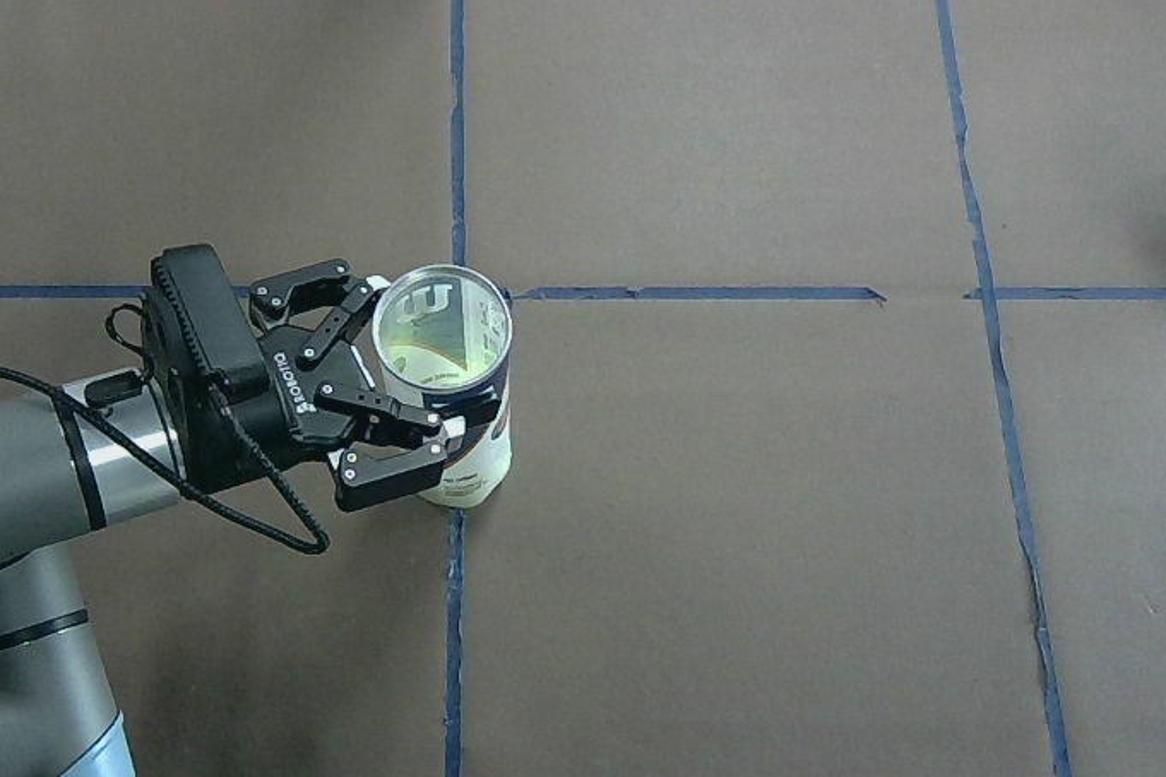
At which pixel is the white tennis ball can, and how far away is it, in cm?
(446, 334), 74.0 cm
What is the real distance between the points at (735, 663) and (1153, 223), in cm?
49.0
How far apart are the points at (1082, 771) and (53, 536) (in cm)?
65.2
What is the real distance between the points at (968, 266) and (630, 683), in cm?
41.3
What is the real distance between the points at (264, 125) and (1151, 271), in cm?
68.9
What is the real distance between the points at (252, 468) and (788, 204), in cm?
51.2
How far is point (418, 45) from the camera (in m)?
0.98
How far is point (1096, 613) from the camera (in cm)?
81.7
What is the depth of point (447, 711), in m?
0.79
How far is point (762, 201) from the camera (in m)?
0.93
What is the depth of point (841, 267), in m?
0.91
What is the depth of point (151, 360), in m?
0.59
